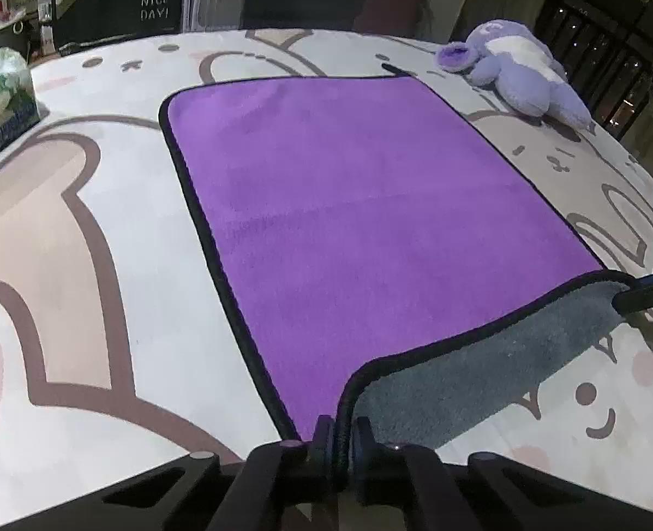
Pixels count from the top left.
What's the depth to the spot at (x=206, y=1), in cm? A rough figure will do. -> 153 centimetres
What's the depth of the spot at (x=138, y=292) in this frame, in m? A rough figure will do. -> 0.19 metres
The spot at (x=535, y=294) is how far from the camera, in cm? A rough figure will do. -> 25 centimetres
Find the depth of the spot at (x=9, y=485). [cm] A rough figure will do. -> 12 centimetres
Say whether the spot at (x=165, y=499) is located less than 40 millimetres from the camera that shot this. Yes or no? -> No
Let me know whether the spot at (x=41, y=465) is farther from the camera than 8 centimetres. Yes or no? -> Yes
